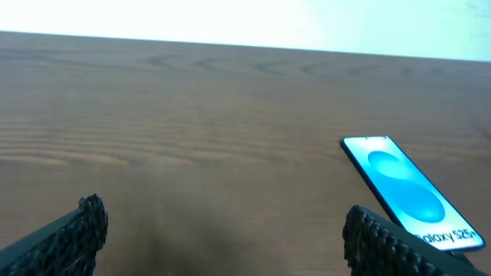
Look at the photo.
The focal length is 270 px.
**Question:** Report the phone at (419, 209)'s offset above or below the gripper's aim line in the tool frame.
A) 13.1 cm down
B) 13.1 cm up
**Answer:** A)

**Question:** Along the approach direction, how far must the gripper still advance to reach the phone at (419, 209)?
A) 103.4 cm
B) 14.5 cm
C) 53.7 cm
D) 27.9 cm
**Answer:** B)

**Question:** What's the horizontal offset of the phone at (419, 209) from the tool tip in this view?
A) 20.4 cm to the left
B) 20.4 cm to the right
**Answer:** B)

